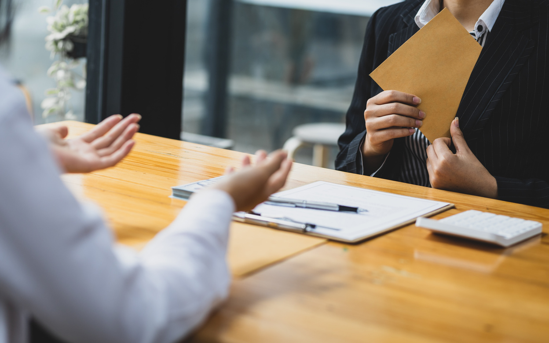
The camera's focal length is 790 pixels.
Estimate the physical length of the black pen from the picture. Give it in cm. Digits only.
12.7
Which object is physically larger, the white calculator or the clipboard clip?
white calculator
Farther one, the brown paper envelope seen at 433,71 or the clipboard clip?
brown paper envelope
